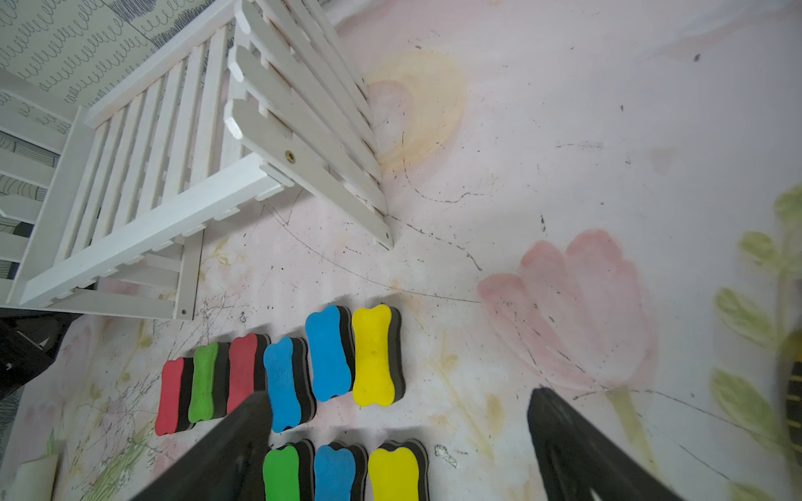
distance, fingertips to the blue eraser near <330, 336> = 16.7 cm
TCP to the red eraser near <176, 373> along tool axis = 15.8 cm
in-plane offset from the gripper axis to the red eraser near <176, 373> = Left: 25.0 cm; down: 17.4 cm
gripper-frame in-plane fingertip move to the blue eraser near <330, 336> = Left: 6.1 cm; down: 9.1 cm
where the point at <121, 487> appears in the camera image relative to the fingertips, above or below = Below
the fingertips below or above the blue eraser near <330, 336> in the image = Below
